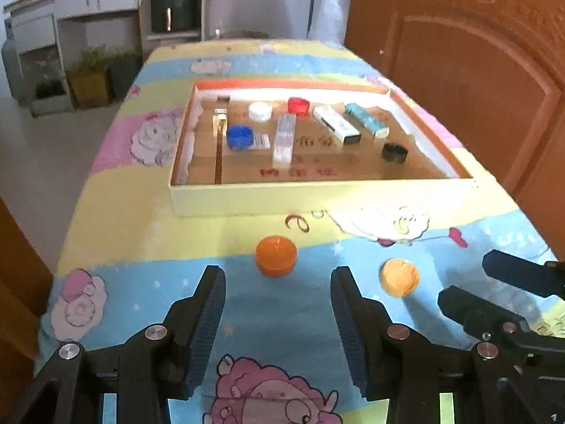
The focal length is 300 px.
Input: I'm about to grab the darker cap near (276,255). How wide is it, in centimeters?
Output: Approximately 3.0 cm.
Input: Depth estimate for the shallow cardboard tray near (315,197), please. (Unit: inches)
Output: Approximately 10.1 in.
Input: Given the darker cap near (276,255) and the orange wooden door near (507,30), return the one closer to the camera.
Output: The darker cap.
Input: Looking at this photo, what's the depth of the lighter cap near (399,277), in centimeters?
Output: Approximately 21.4 cm.
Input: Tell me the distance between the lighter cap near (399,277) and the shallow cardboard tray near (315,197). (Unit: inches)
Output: Approximately 3.8 in.
